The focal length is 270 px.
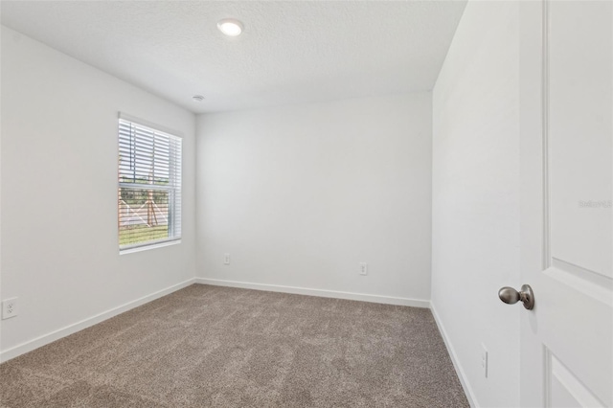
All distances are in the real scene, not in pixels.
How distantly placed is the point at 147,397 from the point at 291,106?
3097mm

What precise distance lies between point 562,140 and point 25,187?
120 inches

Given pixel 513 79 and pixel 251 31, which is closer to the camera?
pixel 513 79

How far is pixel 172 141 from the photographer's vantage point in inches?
139

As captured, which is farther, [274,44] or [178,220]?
[178,220]

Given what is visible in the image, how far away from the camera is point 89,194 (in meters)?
2.52

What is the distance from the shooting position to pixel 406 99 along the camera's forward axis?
306 cm

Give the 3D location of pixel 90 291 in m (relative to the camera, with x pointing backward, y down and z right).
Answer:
(-2.53, 0.81, -2.00)

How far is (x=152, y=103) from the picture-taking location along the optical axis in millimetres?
3166

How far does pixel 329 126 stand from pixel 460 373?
2650mm

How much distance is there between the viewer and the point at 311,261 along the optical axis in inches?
134

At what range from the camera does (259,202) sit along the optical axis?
11.8 ft

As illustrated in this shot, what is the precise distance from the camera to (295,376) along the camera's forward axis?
1.81 meters

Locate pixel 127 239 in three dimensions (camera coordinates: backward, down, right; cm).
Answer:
(-294, 39, -192)

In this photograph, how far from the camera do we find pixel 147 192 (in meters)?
3.18

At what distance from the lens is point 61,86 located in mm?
2299

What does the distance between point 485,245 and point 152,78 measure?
3158 mm

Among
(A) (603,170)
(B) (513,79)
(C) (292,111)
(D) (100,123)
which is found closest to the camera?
(A) (603,170)

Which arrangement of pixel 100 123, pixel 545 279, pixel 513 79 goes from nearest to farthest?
pixel 545 279
pixel 513 79
pixel 100 123

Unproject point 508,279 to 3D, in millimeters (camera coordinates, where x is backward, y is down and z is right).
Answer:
(-1119, 308, 826)

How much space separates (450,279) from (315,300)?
162cm

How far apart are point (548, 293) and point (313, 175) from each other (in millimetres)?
2837

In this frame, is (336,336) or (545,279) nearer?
(545,279)
